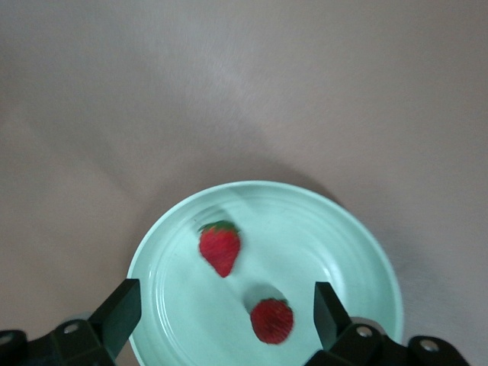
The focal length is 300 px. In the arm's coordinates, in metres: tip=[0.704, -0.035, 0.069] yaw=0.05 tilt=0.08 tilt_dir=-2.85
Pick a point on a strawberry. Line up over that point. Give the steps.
Strawberry: pixel (219, 247)
Where the gripper would land: (238, 260)
Offset right in the image: about -0.013 m
Offset up in the image: about 0.012 m
Image right, in the arm's axes = (cos(yaw), sin(yaw)) = (cos(0.05), sin(0.05)) = (0.999, 0.050)
Image up, in the arm's axes = (-sin(yaw), cos(yaw)) = (-0.050, 0.999)
Move = offset right * image right + offset up * image up = -0.013 * (0.999, 0.050) + 0.012 * (-0.050, 0.999) = (-0.014, 0.011) m
Target = tip + move = (0.704, -0.035) + (-0.014, 0.011) = (0.690, -0.024) m
Distance to move = sqrt((-0.014)^2 + 0.011^2) = 0.018 m
Already lined up (within 0.02 m)? 0.018 < 0.02, so yes
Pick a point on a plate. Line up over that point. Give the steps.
Plate: pixel (302, 240)
Where the gripper would land: (238, 260)
Offset right in the image: about 0.048 m
Offset up in the image: about 0.015 m
Image right, in the arm's axes = (cos(yaw), sin(yaw)) = (cos(0.05), sin(0.05)) = (0.999, 0.050)
Image up, in the arm's axes = (-sin(yaw), cos(yaw)) = (-0.050, 0.999)
Move = offset right * image right + offset up * image up = 0.048 * (0.999, 0.050) + 0.015 * (-0.050, 0.999) = (0.047, 0.017) m
Target = tip + move = (0.704, -0.035) + (0.047, 0.017) = (0.751, -0.018) m
Distance to move = sqrt(0.047^2 + 0.017^2) = 0.050 m
Already lined up (within 0.02 m)? 0.050 >= 0.02, so no
